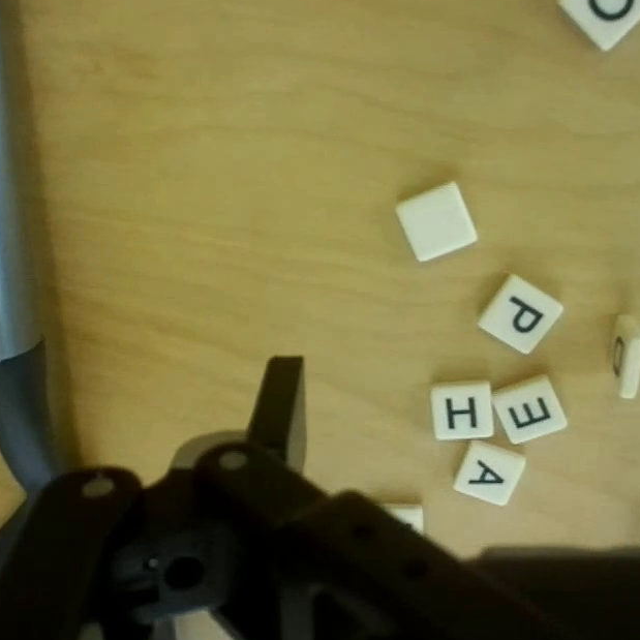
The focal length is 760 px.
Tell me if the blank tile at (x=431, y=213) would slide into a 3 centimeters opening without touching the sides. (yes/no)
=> yes
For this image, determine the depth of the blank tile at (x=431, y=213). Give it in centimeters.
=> Estimated at 21.6 centimeters.
